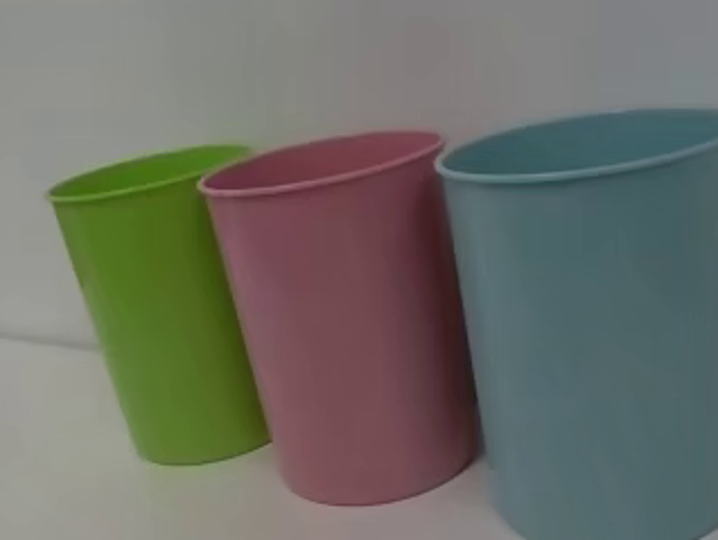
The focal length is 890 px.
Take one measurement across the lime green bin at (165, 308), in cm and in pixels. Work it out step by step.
Real size: about 26.9 cm
Opposite edges: (145, 156), (204, 464)
Size in pixels = sqrt((204 - 145)^2 + (464 - 156)^2) = 314 px
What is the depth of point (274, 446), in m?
0.649
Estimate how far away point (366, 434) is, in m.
0.582
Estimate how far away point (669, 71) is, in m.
0.521
